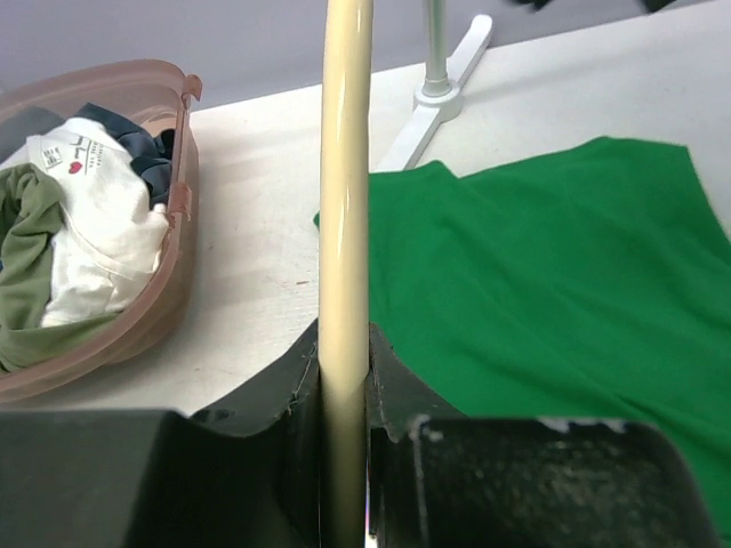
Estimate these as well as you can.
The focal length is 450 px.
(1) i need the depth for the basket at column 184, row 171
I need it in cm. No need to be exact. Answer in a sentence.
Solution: From where the picture was taken, the basket at column 184, row 171 is about 43 cm away.
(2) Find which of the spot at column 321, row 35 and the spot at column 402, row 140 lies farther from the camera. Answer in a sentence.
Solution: Comparing how far the spot at column 321, row 35 and the spot at column 402, row 140 are from the camera, the farther is the spot at column 321, row 35.
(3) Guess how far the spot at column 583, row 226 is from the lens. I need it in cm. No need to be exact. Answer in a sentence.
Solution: The distance between the lens and the spot at column 583, row 226 is 41 cm.
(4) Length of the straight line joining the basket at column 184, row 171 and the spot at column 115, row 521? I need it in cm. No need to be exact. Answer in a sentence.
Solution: The direct distance between the basket at column 184, row 171 and the spot at column 115, row 521 works out to 45 cm.
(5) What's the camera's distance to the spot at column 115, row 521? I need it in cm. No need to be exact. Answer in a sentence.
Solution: The image puts the spot at column 115, row 521 at a depth of 3 cm.
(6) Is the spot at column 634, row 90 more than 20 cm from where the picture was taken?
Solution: yes
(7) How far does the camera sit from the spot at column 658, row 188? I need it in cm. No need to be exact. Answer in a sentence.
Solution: From the viewpoint of this photo, the spot at column 658, row 188 is 41 cm away.
